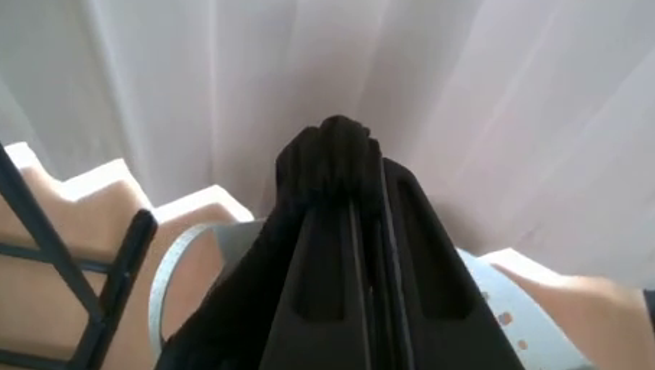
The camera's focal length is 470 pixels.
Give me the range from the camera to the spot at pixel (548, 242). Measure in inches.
about 31.7 inches
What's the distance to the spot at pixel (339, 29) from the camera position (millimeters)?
about 522 millimeters
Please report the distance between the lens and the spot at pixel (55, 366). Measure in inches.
about 27.3 inches
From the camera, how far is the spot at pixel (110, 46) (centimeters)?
about 56.2 centimeters
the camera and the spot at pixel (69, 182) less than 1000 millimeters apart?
yes
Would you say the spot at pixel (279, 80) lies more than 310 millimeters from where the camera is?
yes
